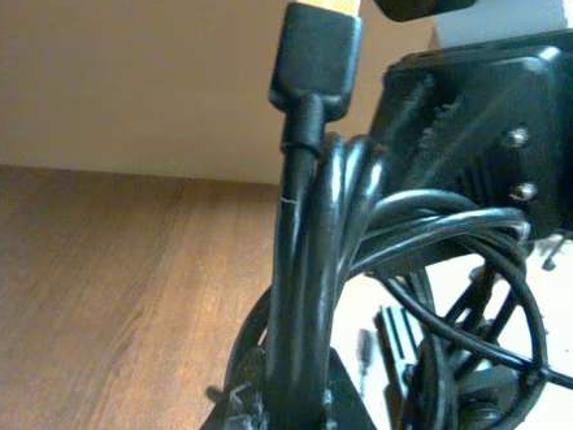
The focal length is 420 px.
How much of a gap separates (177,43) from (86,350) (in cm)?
52.4

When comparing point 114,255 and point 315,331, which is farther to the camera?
point 114,255

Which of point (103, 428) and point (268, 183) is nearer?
point (103, 428)

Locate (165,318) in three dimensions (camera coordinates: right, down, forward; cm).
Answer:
(-15.9, 13.7, 55.8)

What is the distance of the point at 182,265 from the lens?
0.652 metres

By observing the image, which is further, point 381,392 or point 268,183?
point 268,183

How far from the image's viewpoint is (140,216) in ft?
2.468

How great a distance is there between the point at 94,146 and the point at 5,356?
47.9 centimetres

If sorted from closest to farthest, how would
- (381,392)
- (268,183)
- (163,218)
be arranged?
(381,392) < (163,218) < (268,183)

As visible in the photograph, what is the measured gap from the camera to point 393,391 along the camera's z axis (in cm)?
49.0

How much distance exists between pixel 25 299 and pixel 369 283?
0.484 metres

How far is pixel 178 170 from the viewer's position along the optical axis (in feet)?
2.908

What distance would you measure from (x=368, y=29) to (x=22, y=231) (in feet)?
2.193

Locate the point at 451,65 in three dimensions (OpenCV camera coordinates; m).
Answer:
(0.058, -0.053, 0.147)

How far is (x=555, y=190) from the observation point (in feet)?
0.471

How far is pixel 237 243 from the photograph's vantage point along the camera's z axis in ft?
2.322

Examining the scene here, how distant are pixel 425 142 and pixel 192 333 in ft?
1.540

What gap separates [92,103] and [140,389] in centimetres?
56.8

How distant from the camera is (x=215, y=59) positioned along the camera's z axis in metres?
0.763

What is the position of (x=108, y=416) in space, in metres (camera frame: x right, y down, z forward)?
(-0.185, 0.210, 0.440)

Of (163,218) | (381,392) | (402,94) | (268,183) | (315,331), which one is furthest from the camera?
(268,183)

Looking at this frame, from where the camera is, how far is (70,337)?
0.523 m

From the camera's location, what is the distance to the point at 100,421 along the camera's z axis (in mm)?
436
